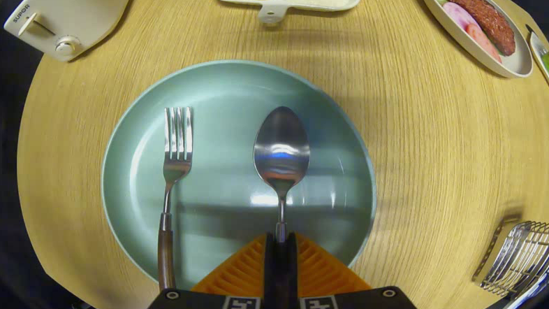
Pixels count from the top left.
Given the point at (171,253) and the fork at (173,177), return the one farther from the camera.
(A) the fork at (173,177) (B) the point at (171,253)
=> A
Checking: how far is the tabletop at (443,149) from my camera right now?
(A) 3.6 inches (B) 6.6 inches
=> B
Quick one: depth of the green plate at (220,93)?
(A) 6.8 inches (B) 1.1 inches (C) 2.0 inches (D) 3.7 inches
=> A
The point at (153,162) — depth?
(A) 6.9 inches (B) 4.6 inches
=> A
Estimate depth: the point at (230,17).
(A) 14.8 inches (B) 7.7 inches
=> B
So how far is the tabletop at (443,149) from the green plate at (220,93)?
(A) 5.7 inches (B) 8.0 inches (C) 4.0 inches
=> B
